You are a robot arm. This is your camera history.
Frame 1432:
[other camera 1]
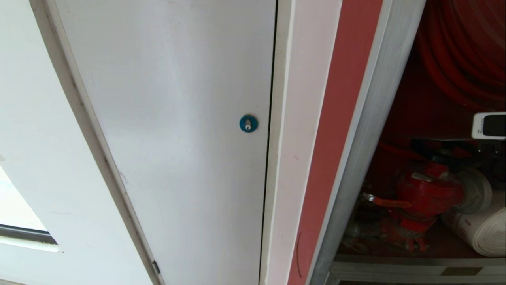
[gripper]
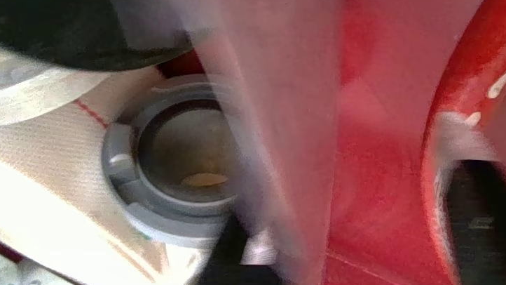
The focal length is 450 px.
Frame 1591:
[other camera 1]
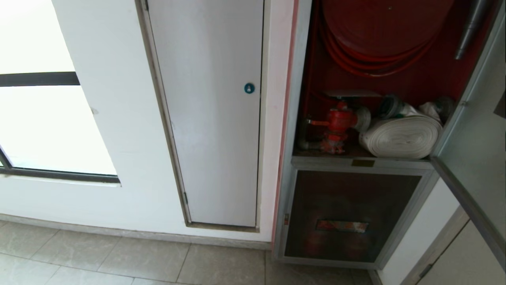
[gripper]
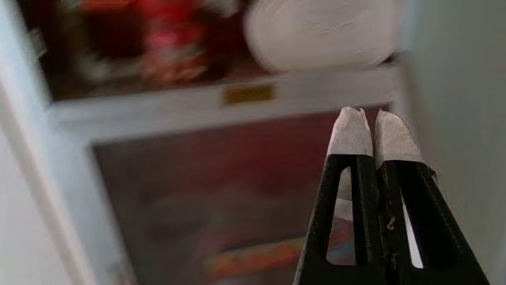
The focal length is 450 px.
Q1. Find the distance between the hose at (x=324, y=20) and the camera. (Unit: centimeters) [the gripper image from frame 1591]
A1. Around 78.7 cm

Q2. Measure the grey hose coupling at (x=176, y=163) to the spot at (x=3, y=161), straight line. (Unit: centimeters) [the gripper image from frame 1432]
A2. Around 8.1 cm

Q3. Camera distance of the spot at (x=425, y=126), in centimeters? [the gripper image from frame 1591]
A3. Around 81.9 cm

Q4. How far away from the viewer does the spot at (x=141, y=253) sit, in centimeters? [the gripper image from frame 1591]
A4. Around 97.9 cm

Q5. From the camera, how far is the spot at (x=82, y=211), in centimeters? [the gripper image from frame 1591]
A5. Around 90.0 cm

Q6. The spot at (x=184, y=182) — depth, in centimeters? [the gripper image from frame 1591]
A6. Around 89.5 cm

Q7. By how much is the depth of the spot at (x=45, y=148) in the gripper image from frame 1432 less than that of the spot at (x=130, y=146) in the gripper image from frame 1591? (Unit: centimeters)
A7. 58.7 cm

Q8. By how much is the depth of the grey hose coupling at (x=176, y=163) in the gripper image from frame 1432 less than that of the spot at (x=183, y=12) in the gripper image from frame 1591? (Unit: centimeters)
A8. 49.7 cm

